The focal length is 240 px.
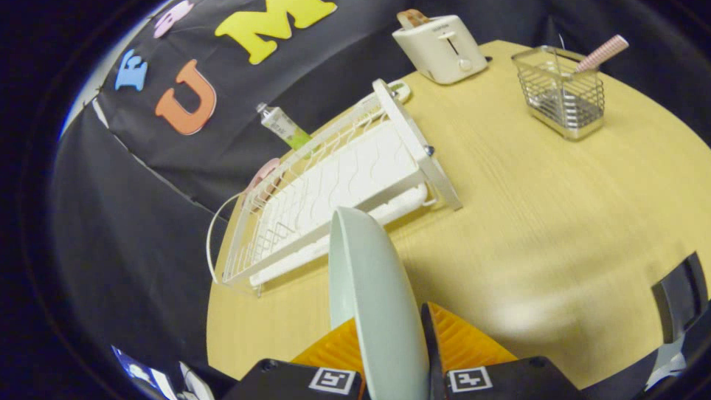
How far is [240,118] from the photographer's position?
75.4 centimetres

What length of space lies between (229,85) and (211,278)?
0.843m

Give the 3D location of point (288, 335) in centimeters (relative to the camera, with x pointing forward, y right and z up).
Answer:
(29.5, -11.5, -22.8)

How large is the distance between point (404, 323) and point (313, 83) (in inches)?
31.10

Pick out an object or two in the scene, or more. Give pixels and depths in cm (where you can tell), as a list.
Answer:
- pale green plate [377, 310]: 8.8 cm
- wooden table [553, 237]: 14.8 cm
- wire basket [563, 93]
- tube [283, 125]: 55.4 cm
- cream toaster [441, 47]: 33.5 cm
- white wire dish rack [340, 185]

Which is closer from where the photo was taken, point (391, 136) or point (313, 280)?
point (313, 280)

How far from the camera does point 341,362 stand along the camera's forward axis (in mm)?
79

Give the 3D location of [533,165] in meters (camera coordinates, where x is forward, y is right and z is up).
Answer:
(0.201, 0.188, 0.047)

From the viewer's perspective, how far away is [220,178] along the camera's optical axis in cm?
95.2

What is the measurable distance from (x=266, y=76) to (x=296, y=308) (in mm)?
761

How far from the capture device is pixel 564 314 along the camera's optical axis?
10.3 cm

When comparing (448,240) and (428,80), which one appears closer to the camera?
(448,240)

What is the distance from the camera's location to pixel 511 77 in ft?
1.056

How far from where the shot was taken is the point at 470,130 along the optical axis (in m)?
0.304

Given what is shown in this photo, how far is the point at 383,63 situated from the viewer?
62.6 cm

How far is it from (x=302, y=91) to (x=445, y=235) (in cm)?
70.9

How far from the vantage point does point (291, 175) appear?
0.615m

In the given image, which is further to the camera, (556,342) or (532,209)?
(532,209)
